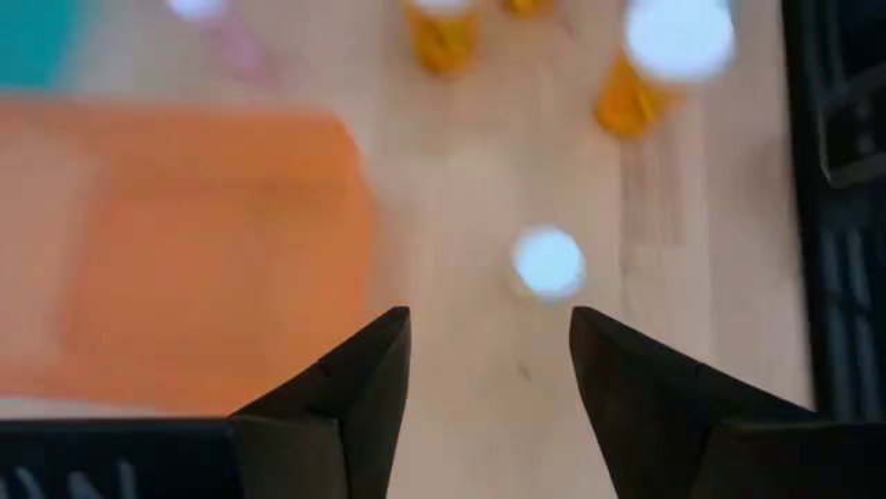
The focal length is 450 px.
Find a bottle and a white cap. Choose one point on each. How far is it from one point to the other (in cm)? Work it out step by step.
Bottle: pixel (440, 40), depth ≈ 23.8 cm
White cap: pixel (679, 29), depth ≈ 19.4 cm
Difference in the image plane ≈ 10.6 cm
Depth difference = 23.8 - 19.4 = 4.4 cm
Straight-line distance = √(difference in the image plane² + depth difference²) = √(10.6² + 4.4²) = 11.5 cm
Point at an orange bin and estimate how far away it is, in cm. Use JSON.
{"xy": [188, 219], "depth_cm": 25.6}
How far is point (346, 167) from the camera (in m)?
0.254
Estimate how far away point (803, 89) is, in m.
0.253
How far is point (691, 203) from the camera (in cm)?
24.7
